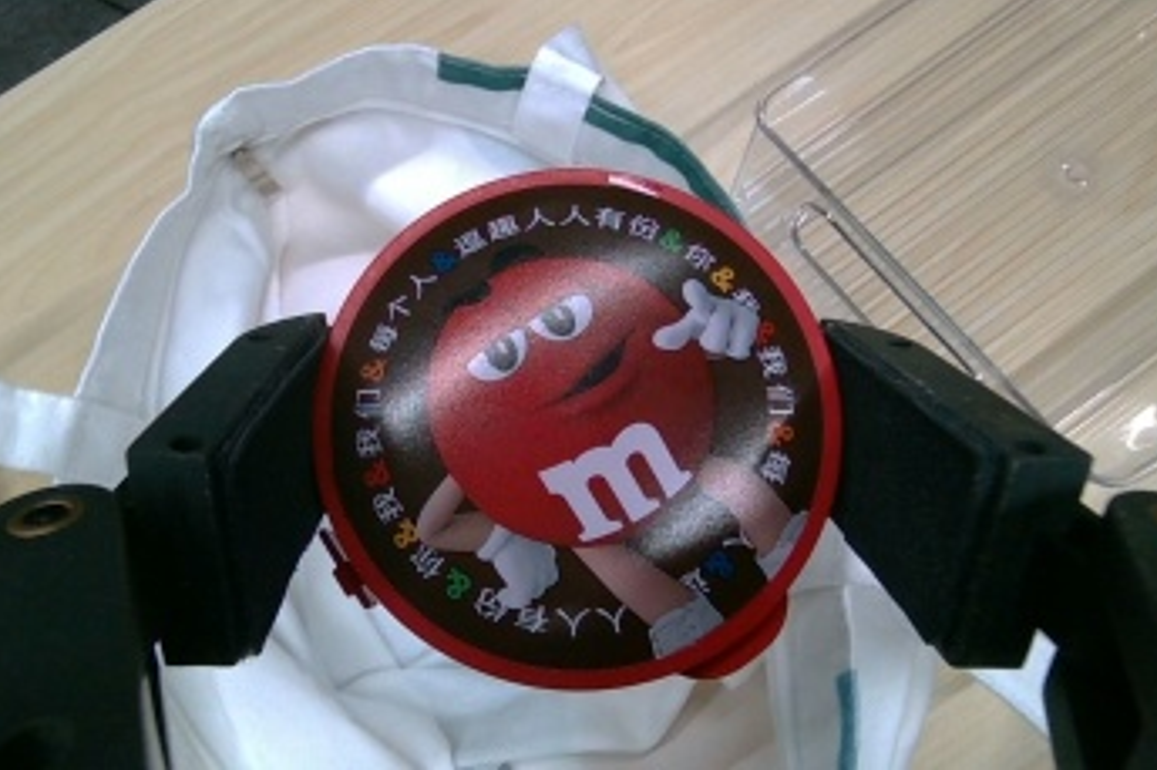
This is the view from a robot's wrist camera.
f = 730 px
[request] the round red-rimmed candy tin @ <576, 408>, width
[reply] around 6.2 cm
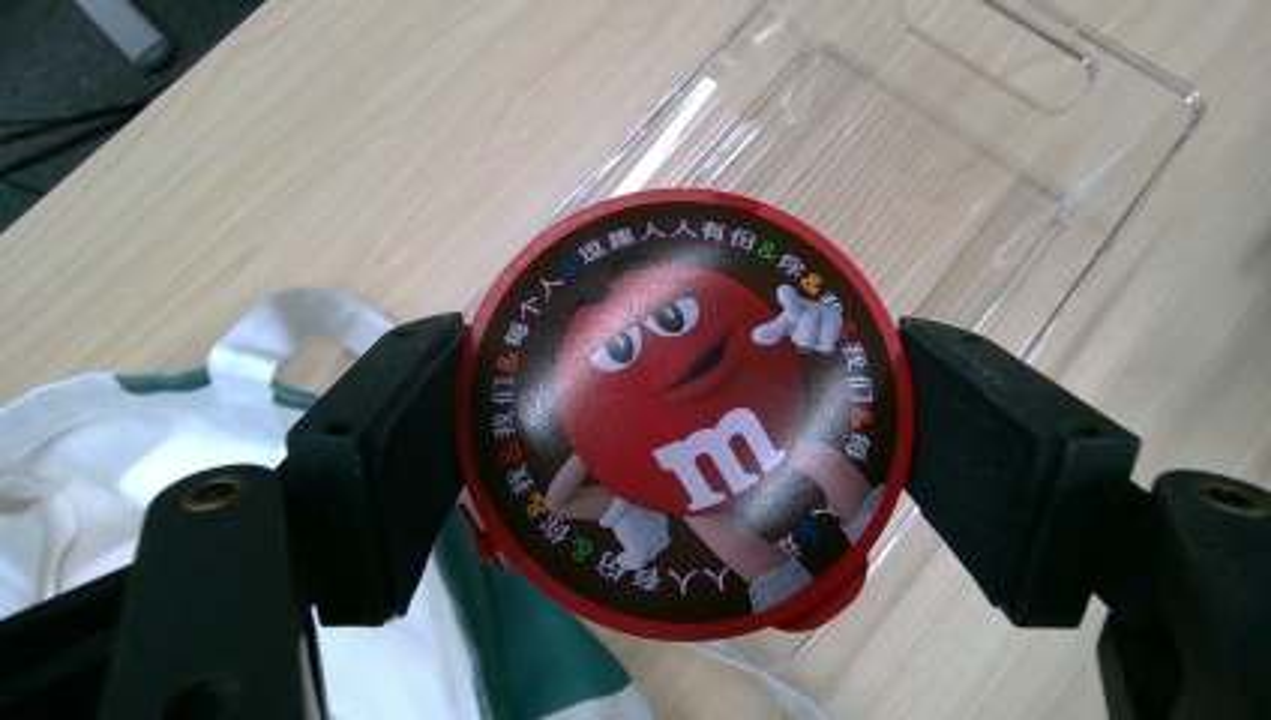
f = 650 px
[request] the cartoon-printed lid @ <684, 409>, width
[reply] around 5.8 cm
